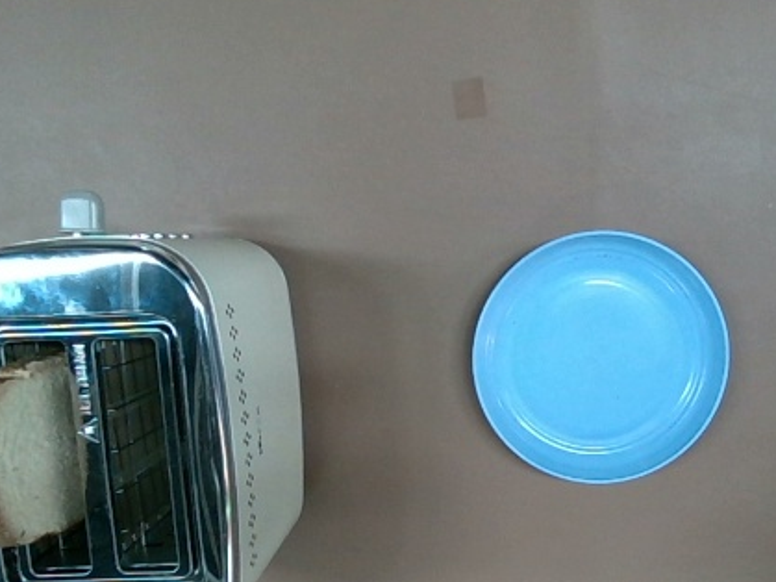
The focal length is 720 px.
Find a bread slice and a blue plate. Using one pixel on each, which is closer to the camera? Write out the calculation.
Bread slice: pixel (19, 471), depth ~ 38.5 cm
Blue plate: pixel (602, 336), depth ~ 57.1 cm
Depths: 38.5 < 57.1
Closer to the camera: bread slice
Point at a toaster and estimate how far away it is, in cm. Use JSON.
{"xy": [171, 323], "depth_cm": 39.8}
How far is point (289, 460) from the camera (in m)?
0.534
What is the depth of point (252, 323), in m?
0.468
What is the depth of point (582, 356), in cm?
57.3
